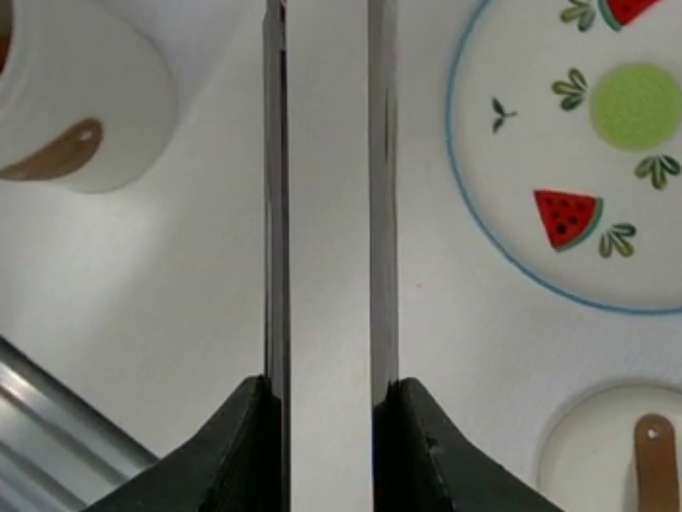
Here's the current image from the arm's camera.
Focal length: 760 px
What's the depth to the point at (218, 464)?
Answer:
9.9cm
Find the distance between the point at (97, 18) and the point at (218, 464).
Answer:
32.5cm
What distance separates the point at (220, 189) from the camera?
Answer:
44.5cm
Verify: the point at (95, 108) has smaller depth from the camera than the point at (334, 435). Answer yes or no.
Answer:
Yes
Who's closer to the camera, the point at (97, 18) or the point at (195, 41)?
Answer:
The point at (97, 18)
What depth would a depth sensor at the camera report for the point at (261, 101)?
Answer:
44.0cm
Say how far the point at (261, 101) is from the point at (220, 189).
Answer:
5.6cm
